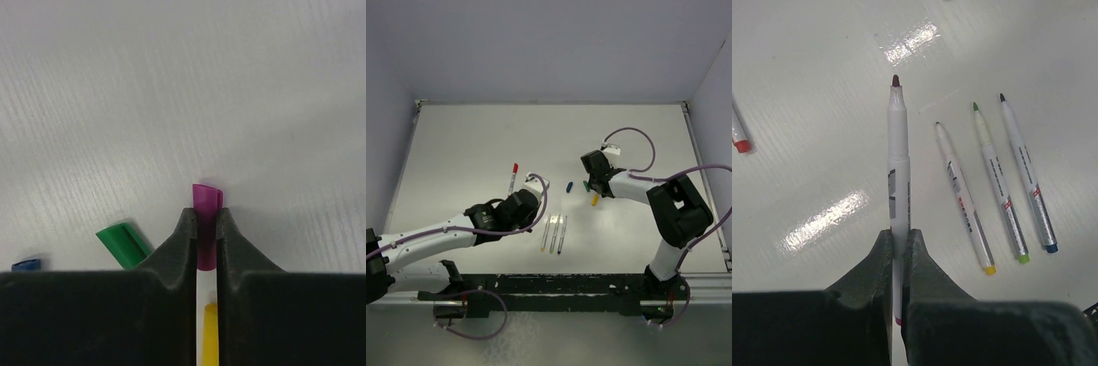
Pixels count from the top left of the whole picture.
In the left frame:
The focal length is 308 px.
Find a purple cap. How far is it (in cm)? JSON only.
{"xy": [207, 200], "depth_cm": 14.1}
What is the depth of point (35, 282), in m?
0.035
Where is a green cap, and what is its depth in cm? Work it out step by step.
Position in the image: (122, 243)
Edges: (111, 254), (136, 233)
Apparent size = √((136 - 111)² + (254 - 233)²) = 33 px
Physical size ≈ 1.5 cm
Distance from the camera = focal length · physical size / apparent size = 308 · 1.5 / 33 = 14.0 cm
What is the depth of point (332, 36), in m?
0.136
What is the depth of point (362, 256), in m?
0.152
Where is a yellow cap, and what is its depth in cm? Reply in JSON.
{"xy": [210, 333], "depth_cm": 15.4}
